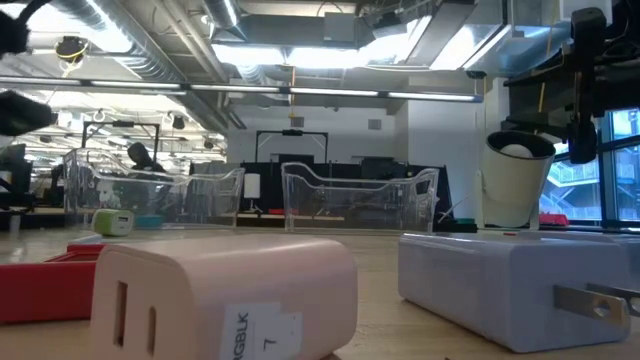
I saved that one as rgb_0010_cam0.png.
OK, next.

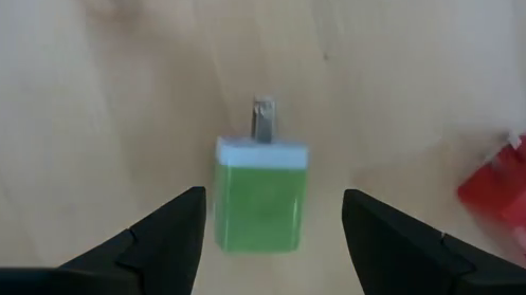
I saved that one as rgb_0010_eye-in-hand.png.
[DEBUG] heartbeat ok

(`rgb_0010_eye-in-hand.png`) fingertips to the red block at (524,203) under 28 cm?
yep
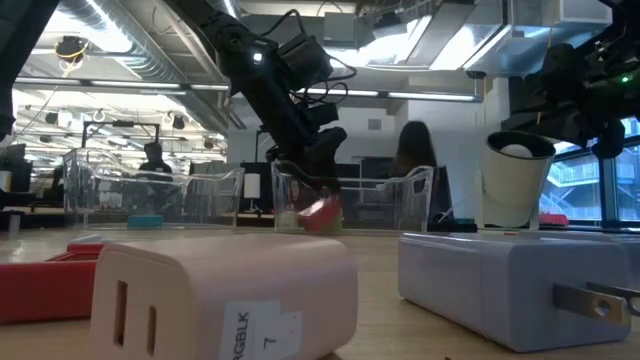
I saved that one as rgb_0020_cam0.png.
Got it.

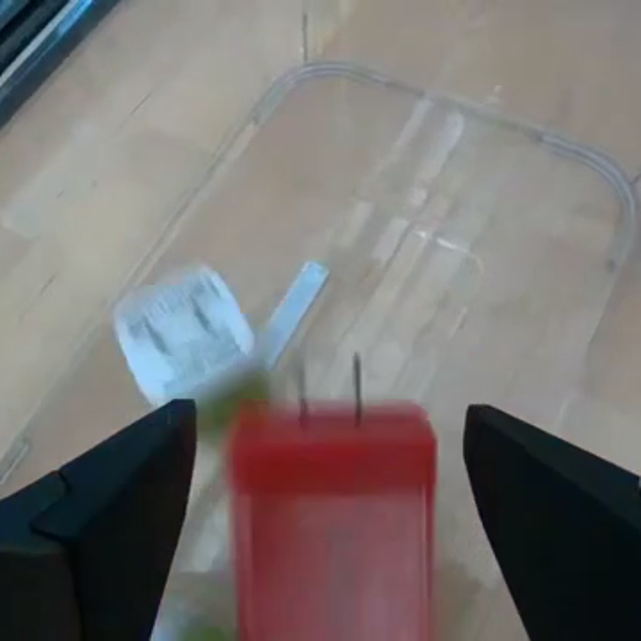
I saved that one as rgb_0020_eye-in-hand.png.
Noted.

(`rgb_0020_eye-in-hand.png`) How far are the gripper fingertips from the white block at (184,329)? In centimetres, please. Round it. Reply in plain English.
The distance separating the white block at (184,329) from the fingertips is 6 cm.
